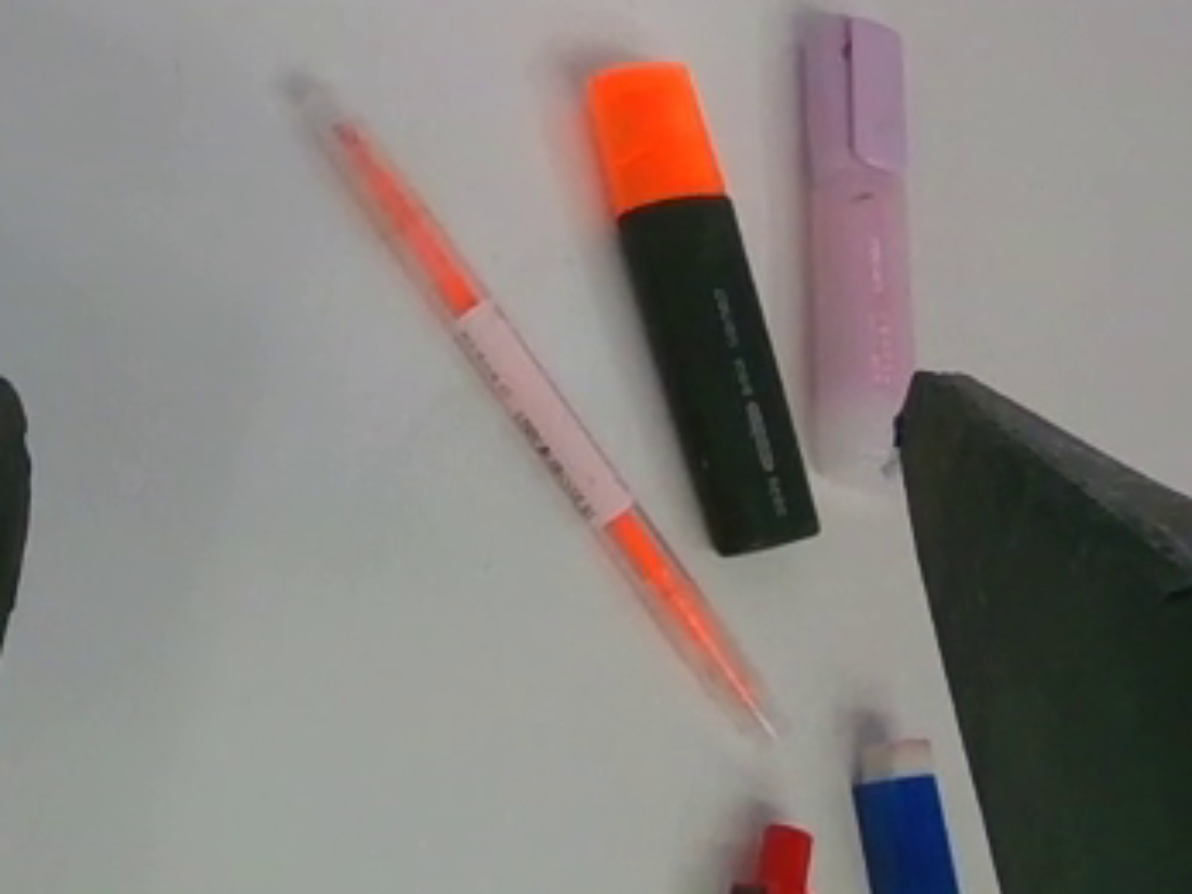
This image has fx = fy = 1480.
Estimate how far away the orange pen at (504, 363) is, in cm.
29.3
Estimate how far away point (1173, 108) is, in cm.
42.8
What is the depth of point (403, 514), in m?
0.27
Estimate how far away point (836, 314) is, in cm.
32.8
